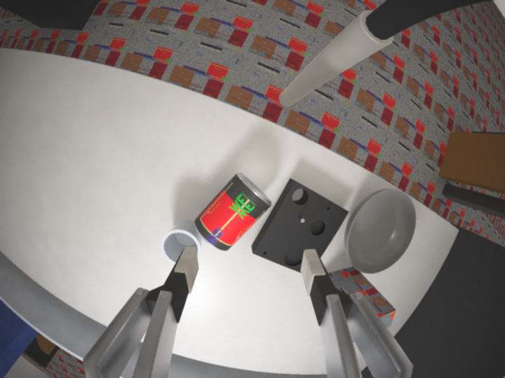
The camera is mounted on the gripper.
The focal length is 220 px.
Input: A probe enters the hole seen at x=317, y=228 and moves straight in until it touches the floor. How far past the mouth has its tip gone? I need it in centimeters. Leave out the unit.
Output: 1.2
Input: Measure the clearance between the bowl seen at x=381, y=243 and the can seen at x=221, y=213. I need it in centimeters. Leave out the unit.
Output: 15.2
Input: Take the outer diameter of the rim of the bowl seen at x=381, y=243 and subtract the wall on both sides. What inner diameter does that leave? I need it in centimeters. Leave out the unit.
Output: 17.7
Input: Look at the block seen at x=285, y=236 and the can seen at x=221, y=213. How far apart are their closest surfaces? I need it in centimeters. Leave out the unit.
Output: 1.8
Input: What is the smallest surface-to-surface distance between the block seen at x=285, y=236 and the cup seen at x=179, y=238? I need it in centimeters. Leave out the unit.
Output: 8.9
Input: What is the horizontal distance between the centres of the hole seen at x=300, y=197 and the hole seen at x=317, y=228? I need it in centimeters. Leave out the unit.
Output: 6.8
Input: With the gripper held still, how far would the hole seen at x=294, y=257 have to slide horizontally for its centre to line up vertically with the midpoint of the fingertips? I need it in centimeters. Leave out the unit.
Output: 14.9
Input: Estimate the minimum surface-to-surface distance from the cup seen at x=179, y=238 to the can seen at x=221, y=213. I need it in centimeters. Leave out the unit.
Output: 0.8
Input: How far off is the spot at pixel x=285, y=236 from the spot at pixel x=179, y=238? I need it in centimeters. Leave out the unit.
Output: 19.2
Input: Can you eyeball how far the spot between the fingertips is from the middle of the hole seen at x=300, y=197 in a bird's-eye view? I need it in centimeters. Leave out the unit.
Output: 9.9
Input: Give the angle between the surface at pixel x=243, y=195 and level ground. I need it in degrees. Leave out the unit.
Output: 19
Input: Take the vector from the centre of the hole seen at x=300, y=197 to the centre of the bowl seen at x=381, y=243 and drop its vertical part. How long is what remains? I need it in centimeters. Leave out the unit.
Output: 19.8
